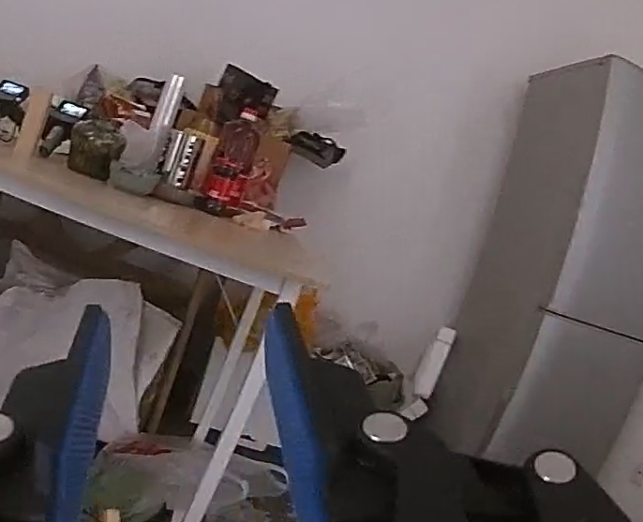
how much further back is the point at <288, 184> compared to the cluttered desk at <149, 231>
About 1.27 m.
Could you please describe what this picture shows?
A gripper with blue-lined fingers is in front of a cluttered wooden-topped table, with bags and other items underneath it and a grey refrigerator standing to the right against a plain wall.
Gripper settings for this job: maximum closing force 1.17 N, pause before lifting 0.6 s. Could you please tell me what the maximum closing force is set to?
1.17 N
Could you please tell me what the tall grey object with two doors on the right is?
It is a refrigerator.
